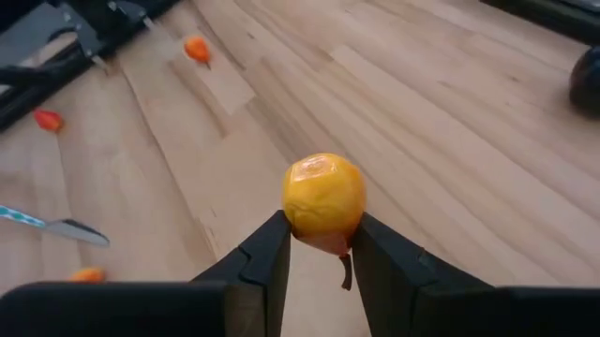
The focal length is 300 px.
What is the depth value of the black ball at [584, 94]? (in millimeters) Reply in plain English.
Somewhere near 230 millimetres.
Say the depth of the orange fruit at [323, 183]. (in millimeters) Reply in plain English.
The depth is 92 millimetres.
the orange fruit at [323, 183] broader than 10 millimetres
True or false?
True.
